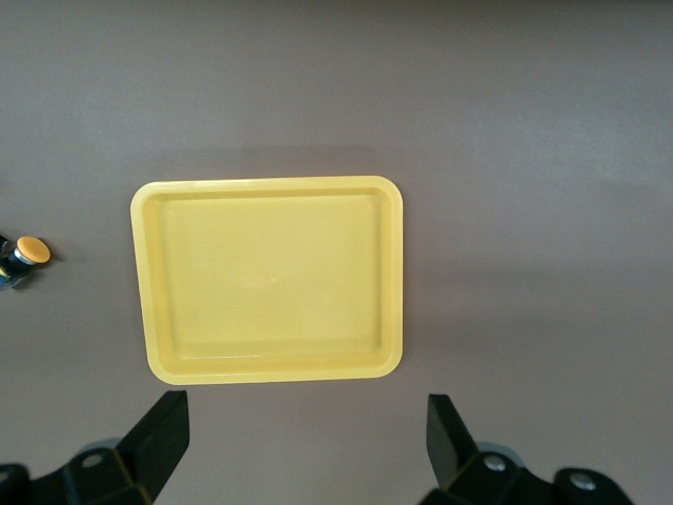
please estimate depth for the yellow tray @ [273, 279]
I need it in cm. 54.2
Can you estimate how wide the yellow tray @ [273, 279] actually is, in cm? 33.4
